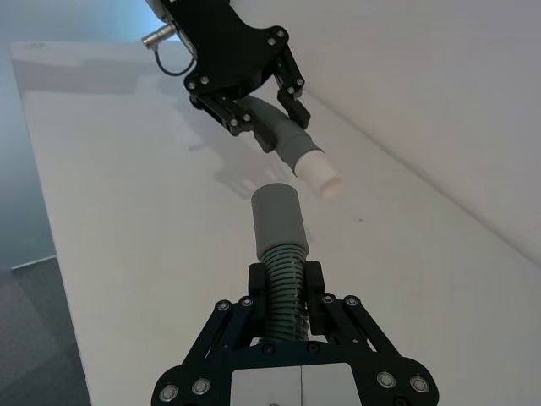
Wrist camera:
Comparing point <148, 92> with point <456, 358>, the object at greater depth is point <148, 92>.
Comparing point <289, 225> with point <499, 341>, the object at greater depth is point <499, 341>.
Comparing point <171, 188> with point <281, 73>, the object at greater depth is point <171, 188>.
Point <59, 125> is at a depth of 0.423 metres.
